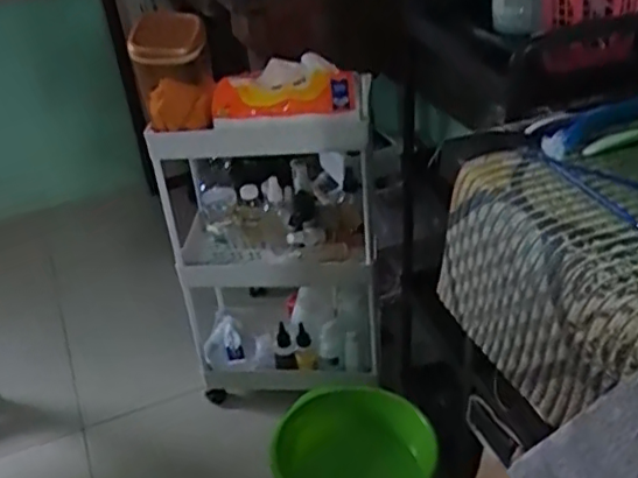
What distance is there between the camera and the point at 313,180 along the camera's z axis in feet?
4.961

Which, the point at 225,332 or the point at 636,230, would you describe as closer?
the point at 636,230

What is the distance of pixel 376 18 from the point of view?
132.3cm

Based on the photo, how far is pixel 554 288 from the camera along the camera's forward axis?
0.561 metres

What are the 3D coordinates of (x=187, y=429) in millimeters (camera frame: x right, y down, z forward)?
(-283, 409, 1519)

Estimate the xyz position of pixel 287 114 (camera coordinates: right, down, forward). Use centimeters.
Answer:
(-4.8, -19.0, 109.2)

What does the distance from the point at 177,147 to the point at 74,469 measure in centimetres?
83.7

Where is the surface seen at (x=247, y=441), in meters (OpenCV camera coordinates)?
(-0.148, 0.421, 1.482)

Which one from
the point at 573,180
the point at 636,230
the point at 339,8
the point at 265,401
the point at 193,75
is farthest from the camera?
the point at 265,401

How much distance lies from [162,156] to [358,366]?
0.572 metres

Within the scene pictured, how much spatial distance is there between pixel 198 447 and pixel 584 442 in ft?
3.675

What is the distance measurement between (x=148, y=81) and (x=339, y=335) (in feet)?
2.065

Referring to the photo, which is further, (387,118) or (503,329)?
(387,118)

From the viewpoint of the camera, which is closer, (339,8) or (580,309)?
(580,309)

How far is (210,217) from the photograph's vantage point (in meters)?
1.353

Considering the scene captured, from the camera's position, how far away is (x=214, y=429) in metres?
1.508

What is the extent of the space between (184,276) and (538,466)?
806 millimetres

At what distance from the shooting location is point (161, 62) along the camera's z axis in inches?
39.53

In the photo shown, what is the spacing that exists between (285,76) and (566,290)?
654 mm

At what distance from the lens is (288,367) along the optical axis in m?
1.418

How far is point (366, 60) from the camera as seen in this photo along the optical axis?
1382 millimetres

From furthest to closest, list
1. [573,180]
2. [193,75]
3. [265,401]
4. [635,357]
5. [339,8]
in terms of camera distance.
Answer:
1. [265,401]
2. [339,8]
3. [193,75]
4. [573,180]
5. [635,357]

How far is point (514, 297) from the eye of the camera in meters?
0.609
